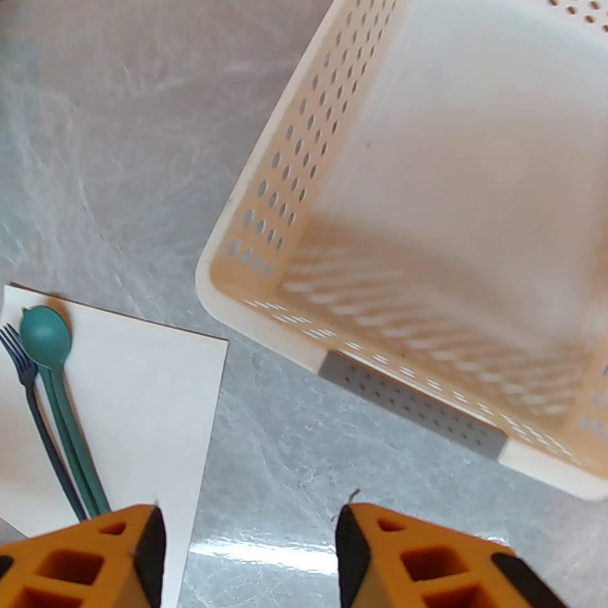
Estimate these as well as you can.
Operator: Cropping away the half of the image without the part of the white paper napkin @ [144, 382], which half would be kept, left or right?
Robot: Left.
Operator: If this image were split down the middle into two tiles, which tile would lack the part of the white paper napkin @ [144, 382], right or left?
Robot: Right.
